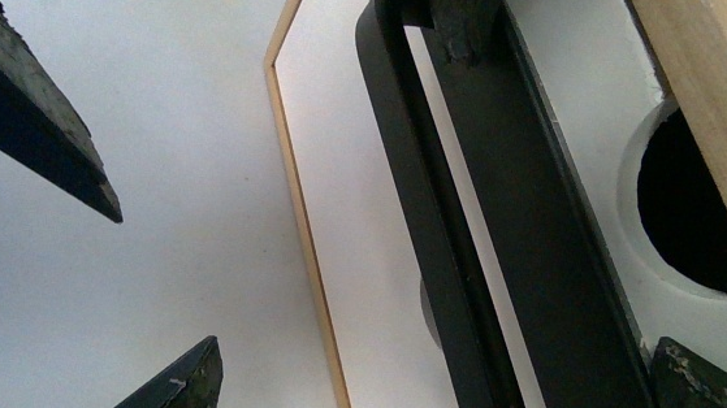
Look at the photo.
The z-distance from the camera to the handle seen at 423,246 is 112 mm.
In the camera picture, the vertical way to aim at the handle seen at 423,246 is up.
